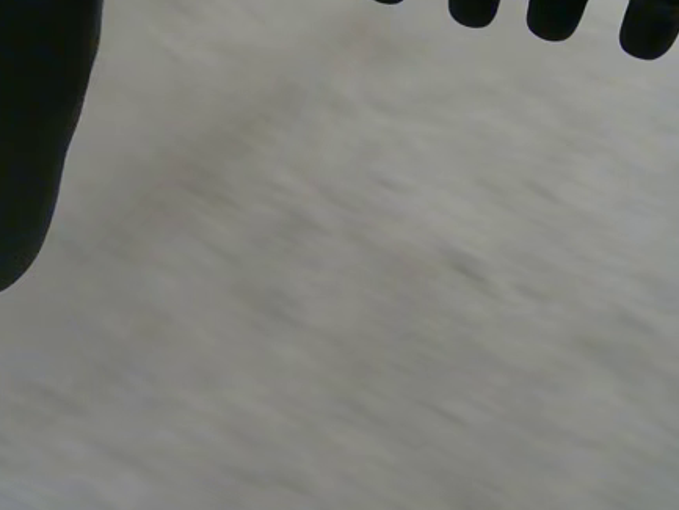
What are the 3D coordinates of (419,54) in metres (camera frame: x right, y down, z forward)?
(0.095, -0.238, 0.726)

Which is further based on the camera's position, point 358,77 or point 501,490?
point 358,77

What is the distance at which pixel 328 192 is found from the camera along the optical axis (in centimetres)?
68.3

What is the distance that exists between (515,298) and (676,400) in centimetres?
18.5

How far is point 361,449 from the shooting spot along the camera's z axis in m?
0.604

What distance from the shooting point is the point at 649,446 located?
0.588 metres

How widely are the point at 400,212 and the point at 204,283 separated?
223 millimetres

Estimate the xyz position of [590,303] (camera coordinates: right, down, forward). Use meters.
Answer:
(0.260, 0.050, 0.631)

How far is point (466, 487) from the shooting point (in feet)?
1.930

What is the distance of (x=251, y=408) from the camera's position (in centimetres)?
62.1

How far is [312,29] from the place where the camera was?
2.441 feet

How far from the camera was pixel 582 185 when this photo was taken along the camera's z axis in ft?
2.191

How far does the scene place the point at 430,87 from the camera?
0.713 meters

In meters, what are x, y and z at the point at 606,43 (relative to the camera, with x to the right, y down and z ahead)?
(0.317, -0.251, 0.716)

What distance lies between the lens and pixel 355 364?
24.69 inches

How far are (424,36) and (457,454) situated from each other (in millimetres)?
474

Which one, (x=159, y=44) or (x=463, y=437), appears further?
(x=159, y=44)

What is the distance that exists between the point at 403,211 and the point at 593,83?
272 millimetres

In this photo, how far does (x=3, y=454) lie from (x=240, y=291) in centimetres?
28.2

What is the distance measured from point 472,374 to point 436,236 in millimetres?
149
